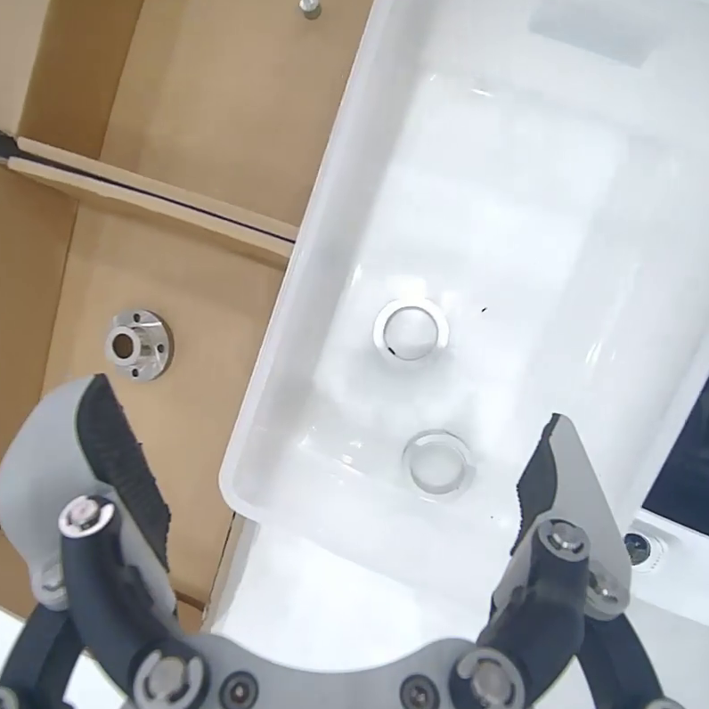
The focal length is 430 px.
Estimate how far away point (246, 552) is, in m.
0.339
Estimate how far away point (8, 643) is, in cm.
41.1
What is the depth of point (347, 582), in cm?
33.0
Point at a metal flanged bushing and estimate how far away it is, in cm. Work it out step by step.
Position in the image: (139, 343)
Edge pixels: (129, 378), (151, 312)
Span in the image = sqrt((151 - 129)^2 + (378 - 312)^2) = 70 px
True span: about 5.5 cm
Distance from the camera = focal length * true span / span in the image = 430 * 5.5 / 70 = 33.8 cm
